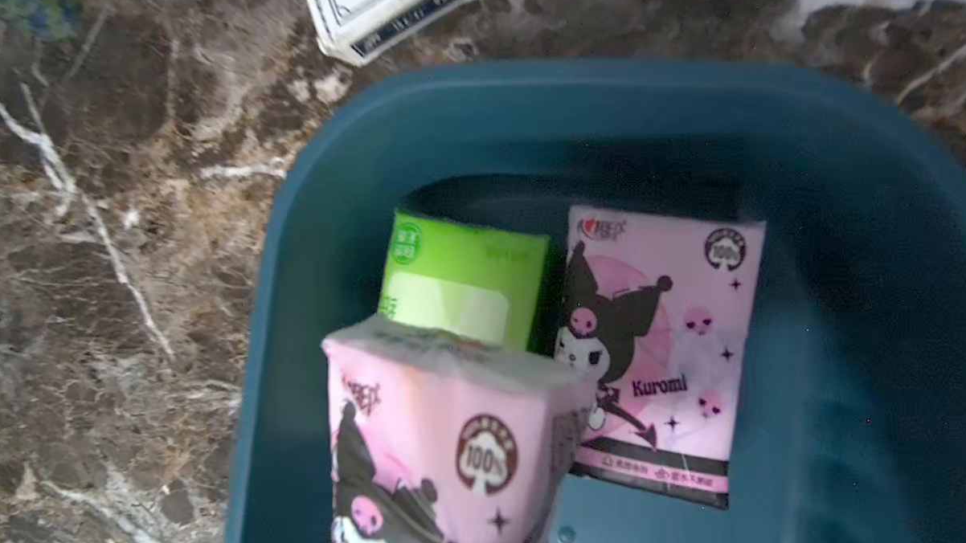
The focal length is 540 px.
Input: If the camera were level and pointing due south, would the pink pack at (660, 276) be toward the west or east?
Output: west
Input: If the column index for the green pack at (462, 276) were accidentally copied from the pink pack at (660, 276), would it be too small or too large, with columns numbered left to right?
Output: too large
